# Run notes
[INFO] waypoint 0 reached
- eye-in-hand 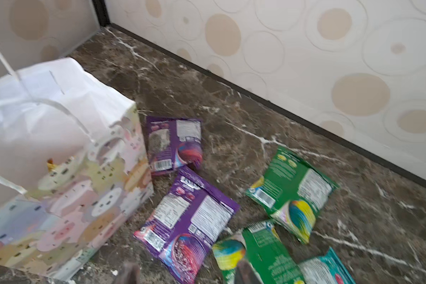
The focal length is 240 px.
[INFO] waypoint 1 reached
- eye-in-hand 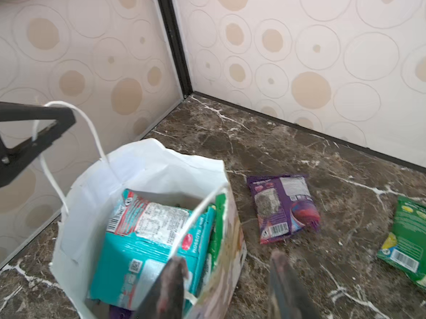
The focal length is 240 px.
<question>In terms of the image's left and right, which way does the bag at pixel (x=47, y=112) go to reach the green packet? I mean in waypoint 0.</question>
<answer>right</answer>
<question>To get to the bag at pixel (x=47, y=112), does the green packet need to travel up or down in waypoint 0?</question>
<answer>up</answer>
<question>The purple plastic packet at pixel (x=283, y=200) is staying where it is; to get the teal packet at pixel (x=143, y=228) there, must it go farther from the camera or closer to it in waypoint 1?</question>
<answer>farther</answer>
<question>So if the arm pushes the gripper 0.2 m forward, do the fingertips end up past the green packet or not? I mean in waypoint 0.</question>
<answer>No.</answer>
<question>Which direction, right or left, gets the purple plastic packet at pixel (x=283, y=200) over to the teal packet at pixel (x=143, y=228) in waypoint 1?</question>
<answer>left</answer>
